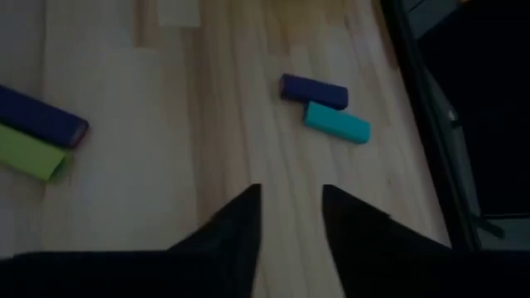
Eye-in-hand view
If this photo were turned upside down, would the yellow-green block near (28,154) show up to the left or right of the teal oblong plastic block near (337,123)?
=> right
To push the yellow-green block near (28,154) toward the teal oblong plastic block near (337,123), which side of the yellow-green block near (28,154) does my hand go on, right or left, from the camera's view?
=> left
